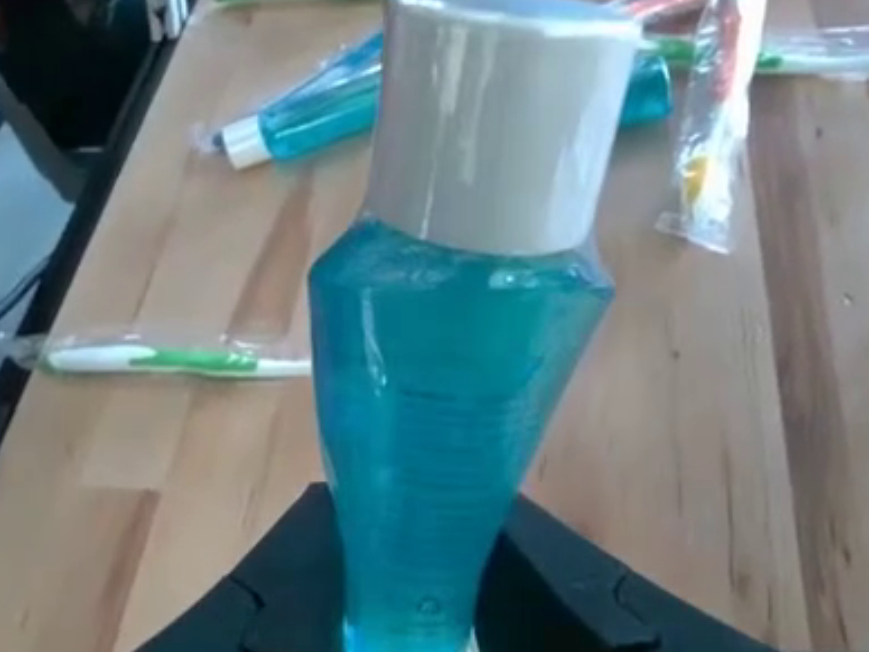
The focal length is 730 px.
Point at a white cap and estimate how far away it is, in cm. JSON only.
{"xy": [505, 59], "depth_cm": 5.7}
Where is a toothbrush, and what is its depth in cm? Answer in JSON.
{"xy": [101, 359], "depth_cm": 32.8}
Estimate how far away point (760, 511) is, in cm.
21.7
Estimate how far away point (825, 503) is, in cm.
21.2
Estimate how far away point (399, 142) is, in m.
0.065
